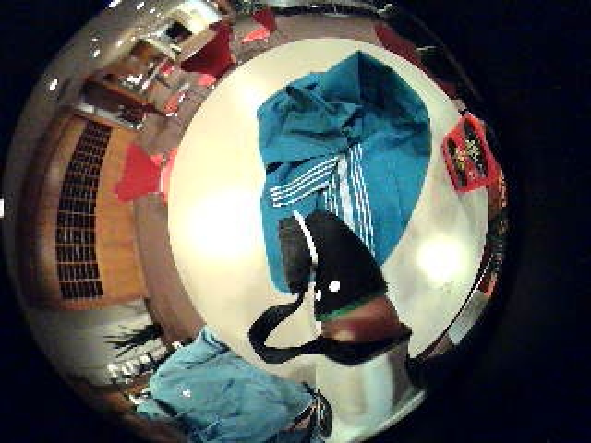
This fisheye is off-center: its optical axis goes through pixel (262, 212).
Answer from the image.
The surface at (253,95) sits 30.2 centimeters from the camera.
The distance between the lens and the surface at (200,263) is 33.8 centimeters.
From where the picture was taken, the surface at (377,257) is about 17.1 centimeters away.
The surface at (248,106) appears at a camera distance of 30.7 centimeters.
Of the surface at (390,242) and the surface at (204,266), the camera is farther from the surface at (204,266).
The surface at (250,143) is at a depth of 29.6 centimeters.
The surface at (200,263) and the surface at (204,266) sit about 1.6 centimeters from each other.
